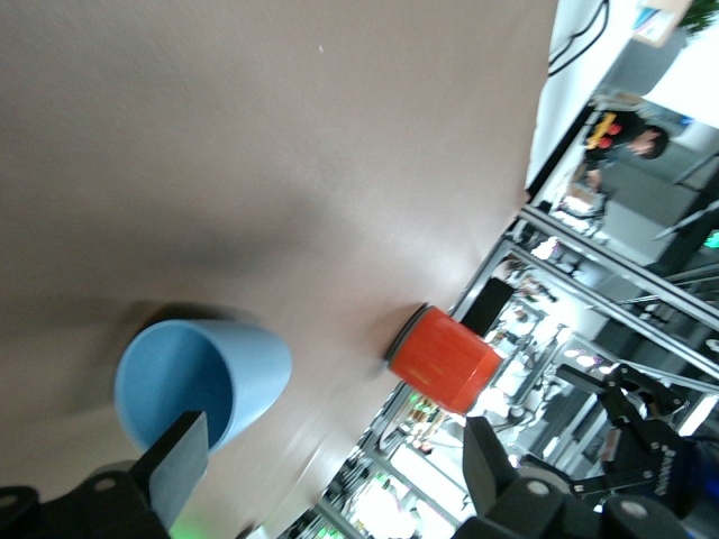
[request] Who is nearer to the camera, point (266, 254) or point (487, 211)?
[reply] point (266, 254)
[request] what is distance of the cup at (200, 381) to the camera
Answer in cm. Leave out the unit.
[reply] 30.9
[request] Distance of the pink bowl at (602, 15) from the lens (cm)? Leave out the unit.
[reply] not in the image
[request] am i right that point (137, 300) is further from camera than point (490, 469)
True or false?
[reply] true
